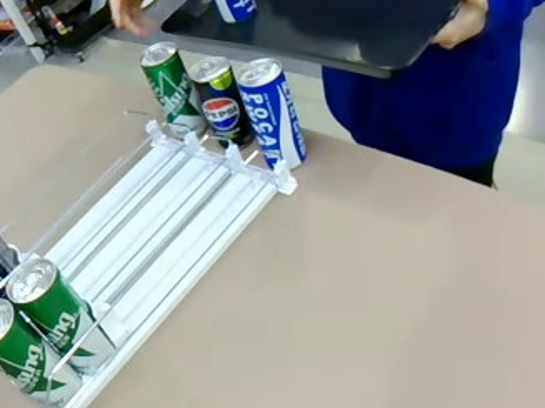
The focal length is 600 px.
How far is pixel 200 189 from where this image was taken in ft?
2.418

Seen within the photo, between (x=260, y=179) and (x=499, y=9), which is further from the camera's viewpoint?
(x=260, y=179)

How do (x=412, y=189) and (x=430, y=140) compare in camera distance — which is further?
(x=430, y=140)

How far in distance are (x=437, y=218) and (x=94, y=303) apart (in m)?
0.386

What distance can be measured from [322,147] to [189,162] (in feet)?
0.569

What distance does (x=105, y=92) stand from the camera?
0.978 meters

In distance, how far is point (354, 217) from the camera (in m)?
0.655

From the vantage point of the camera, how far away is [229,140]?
2.527 feet

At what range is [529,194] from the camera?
173.9 centimetres

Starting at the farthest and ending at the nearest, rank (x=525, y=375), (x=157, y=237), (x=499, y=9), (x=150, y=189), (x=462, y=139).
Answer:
1. (x=462, y=139)
2. (x=150, y=189)
3. (x=157, y=237)
4. (x=499, y=9)
5. (x=525, y=375)

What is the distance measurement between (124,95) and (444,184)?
0.542 m

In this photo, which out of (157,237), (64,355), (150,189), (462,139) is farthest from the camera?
(462,139)

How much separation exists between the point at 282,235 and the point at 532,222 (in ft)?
0.885

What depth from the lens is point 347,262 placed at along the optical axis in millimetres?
616

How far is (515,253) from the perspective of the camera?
0.573 meters

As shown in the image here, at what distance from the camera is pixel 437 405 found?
1.598ft

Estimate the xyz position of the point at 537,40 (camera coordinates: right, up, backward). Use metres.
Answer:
(1.076, 0.673, -2.239)

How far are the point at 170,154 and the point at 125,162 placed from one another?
0.072 m

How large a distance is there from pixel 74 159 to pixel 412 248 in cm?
52.3

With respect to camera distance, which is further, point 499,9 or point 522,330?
point 499,9

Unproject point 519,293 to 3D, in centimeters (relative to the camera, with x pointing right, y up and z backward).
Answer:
(23.7, -7.9, -54.2)

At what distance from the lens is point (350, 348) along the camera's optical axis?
0.545m

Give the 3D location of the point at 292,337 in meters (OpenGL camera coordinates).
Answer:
(0.020, -0.126, -0.569)
